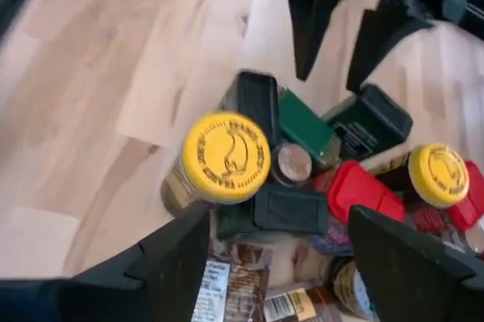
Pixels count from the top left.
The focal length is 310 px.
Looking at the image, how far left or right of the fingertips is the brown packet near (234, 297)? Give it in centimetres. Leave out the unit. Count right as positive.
-2.5
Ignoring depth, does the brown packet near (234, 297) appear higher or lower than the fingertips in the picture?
lower
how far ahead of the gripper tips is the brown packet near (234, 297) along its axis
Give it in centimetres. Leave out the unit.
9.1
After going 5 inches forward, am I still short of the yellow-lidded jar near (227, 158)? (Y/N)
N
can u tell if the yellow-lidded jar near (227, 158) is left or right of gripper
left
